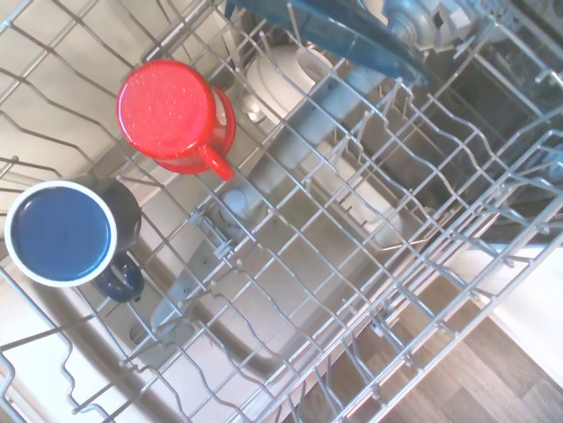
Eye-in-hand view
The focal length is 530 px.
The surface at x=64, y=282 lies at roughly 41.1 centimetres from the camera.
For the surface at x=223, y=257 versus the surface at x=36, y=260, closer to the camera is the surface at x=36, y=260.
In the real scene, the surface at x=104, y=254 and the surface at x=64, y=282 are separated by 3.6 centimetres, point to point.
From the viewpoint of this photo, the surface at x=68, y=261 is 41.2 centimetres away.
